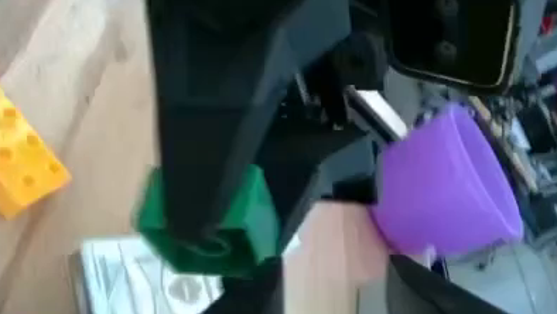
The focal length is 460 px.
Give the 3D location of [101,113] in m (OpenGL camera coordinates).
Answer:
(-0.113, 0.027, -0.298)

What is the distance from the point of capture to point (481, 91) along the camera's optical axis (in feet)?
0.55

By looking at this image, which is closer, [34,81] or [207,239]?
[207,239]

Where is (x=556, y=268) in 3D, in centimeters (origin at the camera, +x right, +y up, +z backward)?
(247.0, -98.4, -392.0)

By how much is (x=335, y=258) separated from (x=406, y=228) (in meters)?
0.12

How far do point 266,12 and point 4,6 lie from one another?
228mm

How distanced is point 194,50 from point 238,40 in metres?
0.01

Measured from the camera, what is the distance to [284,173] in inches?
6.30

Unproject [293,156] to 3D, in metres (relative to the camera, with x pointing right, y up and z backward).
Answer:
(0.005, 0.000, -0.165)

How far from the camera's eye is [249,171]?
0.12 m

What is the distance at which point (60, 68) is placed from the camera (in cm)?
28.9

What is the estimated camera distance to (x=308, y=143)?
17.0 centimetres

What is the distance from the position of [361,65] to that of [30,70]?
0.662ft

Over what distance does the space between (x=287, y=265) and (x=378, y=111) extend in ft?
1.29

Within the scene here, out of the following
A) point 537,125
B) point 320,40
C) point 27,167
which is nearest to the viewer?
point 320,40

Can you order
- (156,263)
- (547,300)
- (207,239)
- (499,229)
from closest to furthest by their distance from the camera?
(207,239), (156,263), (499,229), (547,300)

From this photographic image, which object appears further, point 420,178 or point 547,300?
point 547,300

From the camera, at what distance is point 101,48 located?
1.065ft

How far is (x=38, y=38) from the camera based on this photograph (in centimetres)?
28.7

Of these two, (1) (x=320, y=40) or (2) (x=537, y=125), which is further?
(2) (x=537, y=125)

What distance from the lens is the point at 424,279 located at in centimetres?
8.7

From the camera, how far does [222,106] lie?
0.374 ft

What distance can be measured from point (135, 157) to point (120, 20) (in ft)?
0.39
